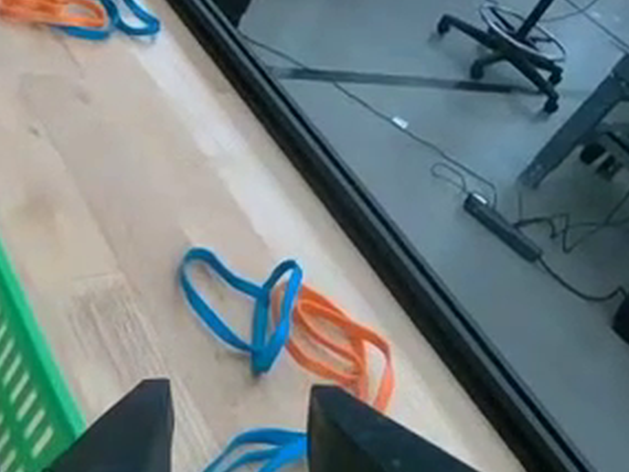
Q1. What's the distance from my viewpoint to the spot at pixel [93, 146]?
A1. Approximately 0.4 meters.

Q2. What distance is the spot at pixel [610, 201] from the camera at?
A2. Approximately 2.9 meters.

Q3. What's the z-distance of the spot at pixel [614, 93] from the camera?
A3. Approximately 2.7 meters.

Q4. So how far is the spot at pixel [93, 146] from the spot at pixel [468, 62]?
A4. Approximately 3.2 meters.

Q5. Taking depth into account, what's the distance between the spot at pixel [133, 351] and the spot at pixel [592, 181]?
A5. Approximately 2.9 meters.

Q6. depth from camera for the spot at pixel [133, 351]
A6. Approximately 0.3 meters.

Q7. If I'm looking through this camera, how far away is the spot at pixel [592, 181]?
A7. Approximately 3.0 meters.

